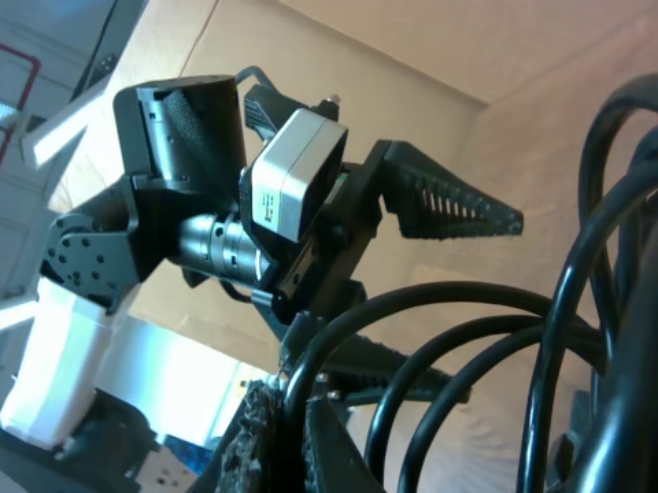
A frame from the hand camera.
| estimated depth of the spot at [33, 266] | 139 inches |
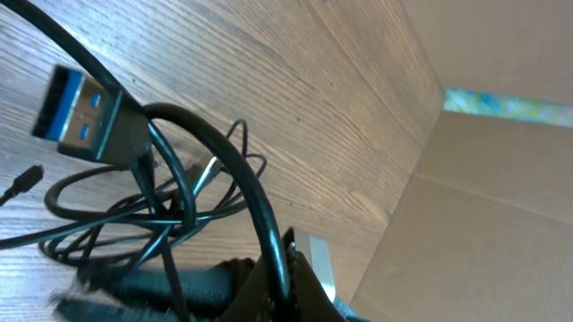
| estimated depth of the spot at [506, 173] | 28 inches |
